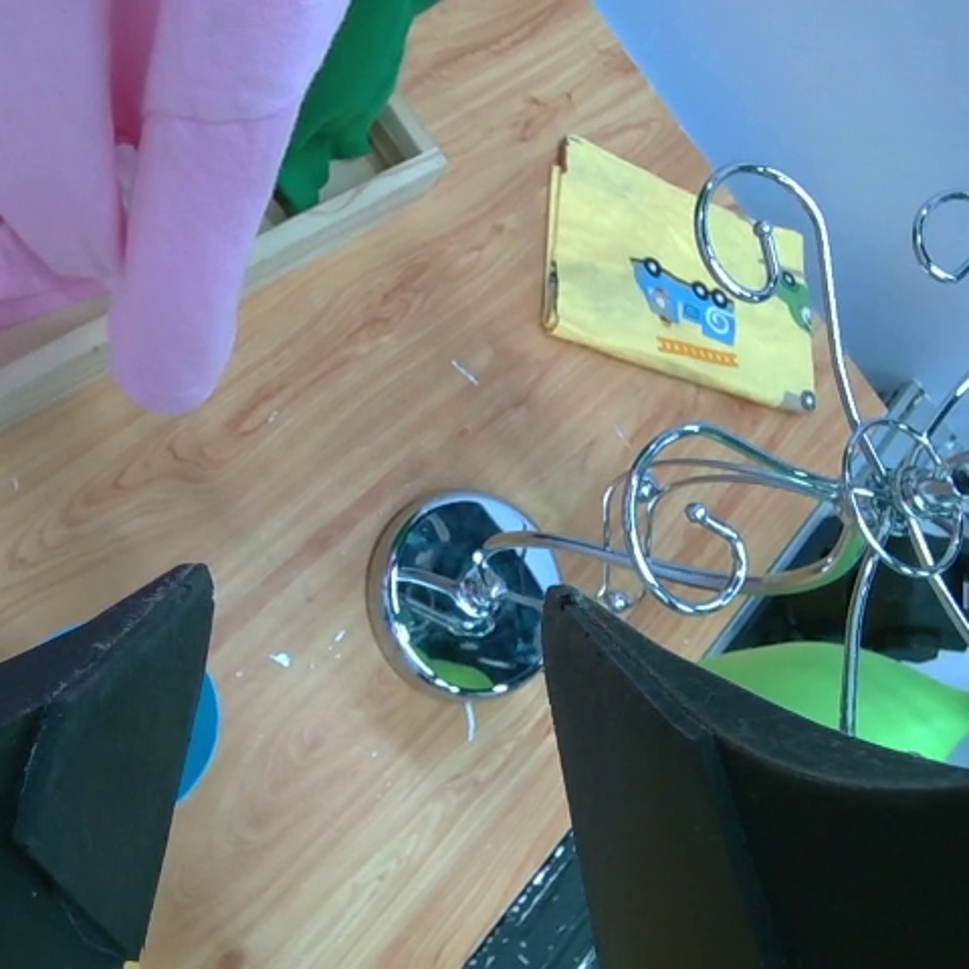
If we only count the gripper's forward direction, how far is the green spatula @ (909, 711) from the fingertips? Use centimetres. roughly 5.6 cm
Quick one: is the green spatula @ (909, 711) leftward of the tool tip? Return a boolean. false
